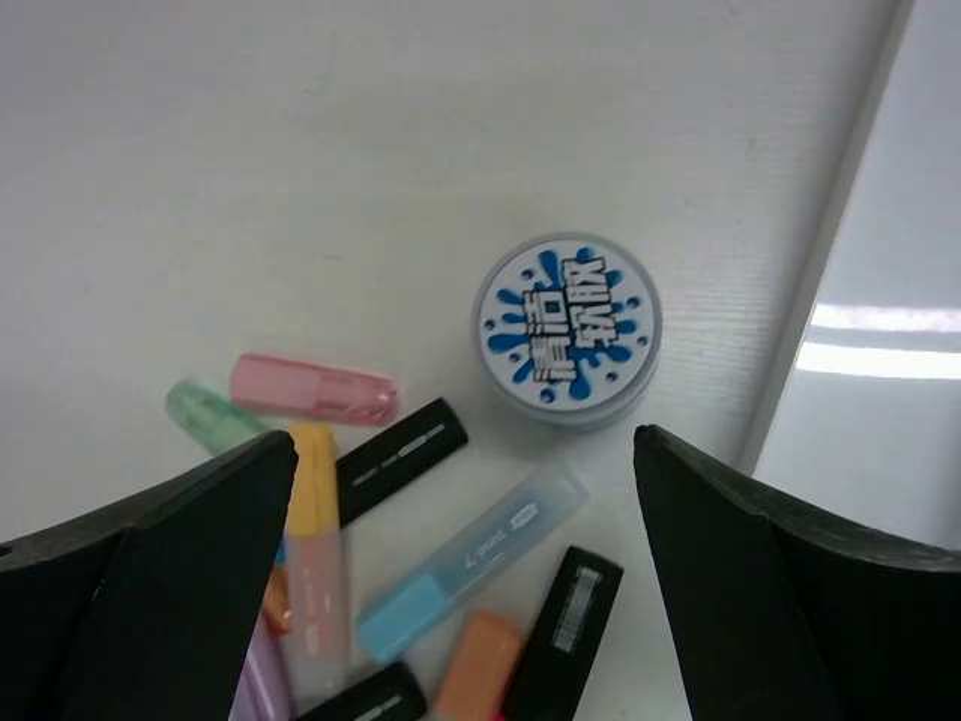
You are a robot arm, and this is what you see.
Input: the round jar how wide
Use meters. Just the number.
Output: 0.063
Input: Can you tell whether the highlighter at (512, 526) is broader than 0.04 m?
Output: No
Input: What's the real length of the highlighter at (512, 526), longest dimension? Use meters. Just the number.
Output: 0.114
Input: The highlighter at (512, 526) to the round jar at (565, 334), how far? Use meters. Just the number.
Output: 0.092
